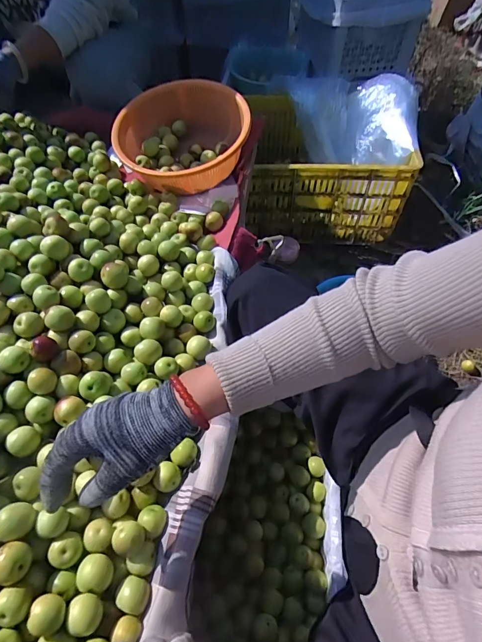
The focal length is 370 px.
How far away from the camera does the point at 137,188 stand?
0.74 metres

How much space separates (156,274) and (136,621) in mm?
465

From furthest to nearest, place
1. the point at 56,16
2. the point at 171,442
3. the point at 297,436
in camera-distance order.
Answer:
the point at 56,16 > the point at 297,436 > the point at 171,442

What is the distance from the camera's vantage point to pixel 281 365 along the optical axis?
0.33 metres

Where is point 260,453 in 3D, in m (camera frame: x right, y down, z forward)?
(0.032, 0.223, 0.627)

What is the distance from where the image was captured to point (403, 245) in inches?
47.00

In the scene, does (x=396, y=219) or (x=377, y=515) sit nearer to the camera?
(x=377, y=515)

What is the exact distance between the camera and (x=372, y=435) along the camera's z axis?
0.48m

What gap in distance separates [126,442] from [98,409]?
0.04m

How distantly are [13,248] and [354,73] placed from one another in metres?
1.34

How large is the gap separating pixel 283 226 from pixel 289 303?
0.69m

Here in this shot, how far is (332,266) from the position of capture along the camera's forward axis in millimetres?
1203

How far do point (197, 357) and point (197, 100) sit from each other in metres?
0.60

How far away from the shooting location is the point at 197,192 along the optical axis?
30.25 inches

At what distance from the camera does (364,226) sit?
1143 mm

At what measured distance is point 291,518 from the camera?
1.977 feet

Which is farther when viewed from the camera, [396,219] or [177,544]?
[396,219]

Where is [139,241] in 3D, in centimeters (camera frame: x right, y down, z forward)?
(-17.7, -13.9, 64.8)

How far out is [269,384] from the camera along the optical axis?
329mm

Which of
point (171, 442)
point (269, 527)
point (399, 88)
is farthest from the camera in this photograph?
point (399, 88)

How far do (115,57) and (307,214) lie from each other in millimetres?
680

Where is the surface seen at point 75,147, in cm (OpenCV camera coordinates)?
(-35.9, -37.8, 80.6)

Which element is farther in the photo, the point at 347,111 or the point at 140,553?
the point at 347,111
